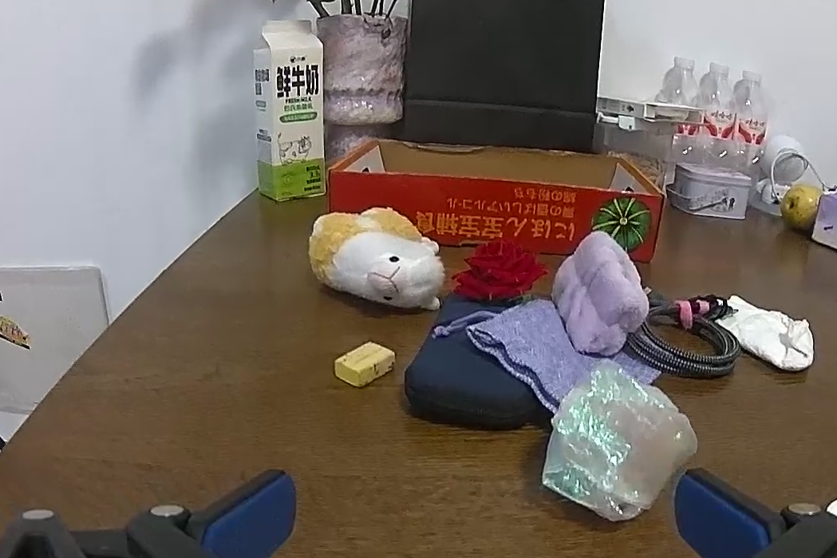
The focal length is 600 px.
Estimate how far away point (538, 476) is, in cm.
27.7
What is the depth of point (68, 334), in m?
0.934
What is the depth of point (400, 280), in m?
0.403
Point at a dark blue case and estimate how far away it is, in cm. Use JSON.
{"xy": [464, 384], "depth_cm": 30.2}
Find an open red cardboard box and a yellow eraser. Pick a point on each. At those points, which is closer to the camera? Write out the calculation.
Open red cardboard box: at (495, 202), depth ≈ 55.2 cm
Yellow eraser: at (362, 364), depth ≈ 33.8 cm
Comparison: 33.8 < 55.2
Closer: yellow eraser
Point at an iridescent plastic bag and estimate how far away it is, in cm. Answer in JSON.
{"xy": [612, 443], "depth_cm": 23.5}
